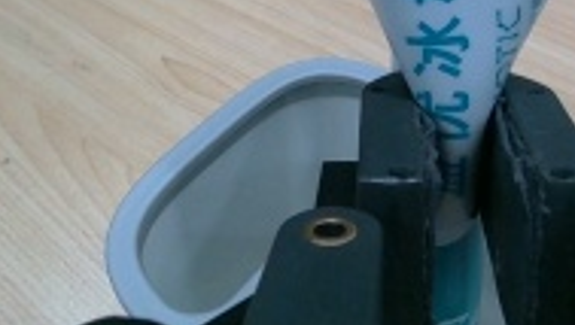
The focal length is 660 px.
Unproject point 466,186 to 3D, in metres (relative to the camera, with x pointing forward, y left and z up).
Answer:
(0.094, -0.026, -0.004)

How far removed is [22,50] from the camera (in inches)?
13.54

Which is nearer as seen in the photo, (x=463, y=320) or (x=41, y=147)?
(x=463, y=320)

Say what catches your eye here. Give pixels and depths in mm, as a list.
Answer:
- grey cup [150,229]: 145 mm

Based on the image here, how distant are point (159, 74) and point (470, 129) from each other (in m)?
0.251

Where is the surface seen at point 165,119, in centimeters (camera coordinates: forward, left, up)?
(30.6, 5.3, 2.0)

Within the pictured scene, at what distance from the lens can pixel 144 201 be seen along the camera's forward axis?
14.4 centimetres

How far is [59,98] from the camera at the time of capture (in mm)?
320

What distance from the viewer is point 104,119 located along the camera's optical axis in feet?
1.015

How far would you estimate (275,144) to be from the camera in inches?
6.67

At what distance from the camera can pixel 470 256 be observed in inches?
3.87

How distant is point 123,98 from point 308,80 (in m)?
0.175

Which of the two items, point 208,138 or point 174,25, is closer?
point 208,138

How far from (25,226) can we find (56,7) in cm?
13.5

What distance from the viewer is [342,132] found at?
6.85 inches

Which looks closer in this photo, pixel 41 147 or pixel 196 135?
pixel 196 135

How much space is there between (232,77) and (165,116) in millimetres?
36

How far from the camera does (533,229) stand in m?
0.074
